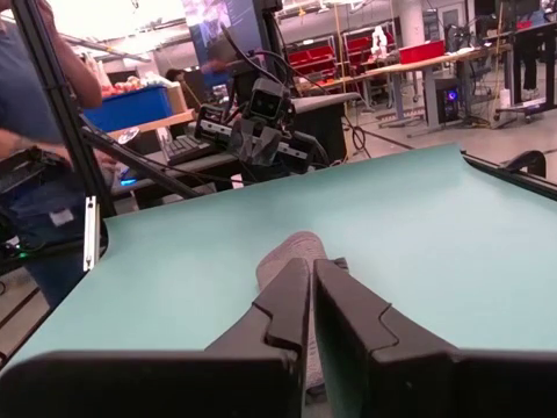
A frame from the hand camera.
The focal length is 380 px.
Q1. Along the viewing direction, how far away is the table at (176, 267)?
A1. 58.0 centimetres

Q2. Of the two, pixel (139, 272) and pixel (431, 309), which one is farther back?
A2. Pixel (139, 272)

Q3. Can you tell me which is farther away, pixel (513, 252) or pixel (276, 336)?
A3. Pixel (513, 252)

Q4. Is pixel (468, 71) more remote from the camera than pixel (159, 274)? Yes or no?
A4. Yes

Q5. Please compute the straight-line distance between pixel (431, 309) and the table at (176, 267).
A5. 37.2 centimetres

